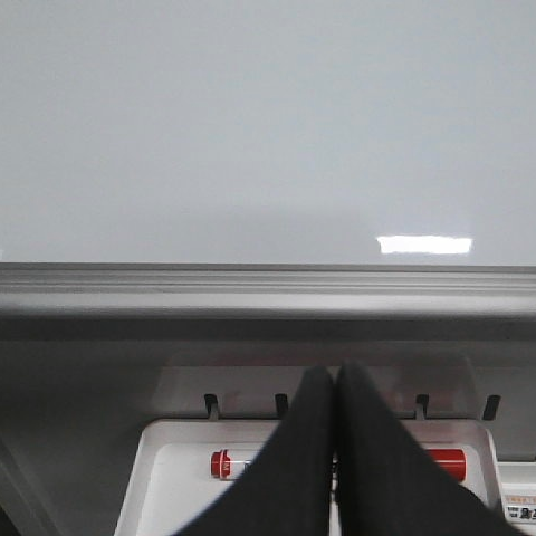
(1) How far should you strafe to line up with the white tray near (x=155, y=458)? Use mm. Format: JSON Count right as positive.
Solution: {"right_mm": -104}
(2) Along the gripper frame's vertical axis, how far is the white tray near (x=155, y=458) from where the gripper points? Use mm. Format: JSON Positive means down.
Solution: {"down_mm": 151}
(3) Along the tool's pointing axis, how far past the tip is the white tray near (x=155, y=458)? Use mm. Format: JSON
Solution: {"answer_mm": 161}
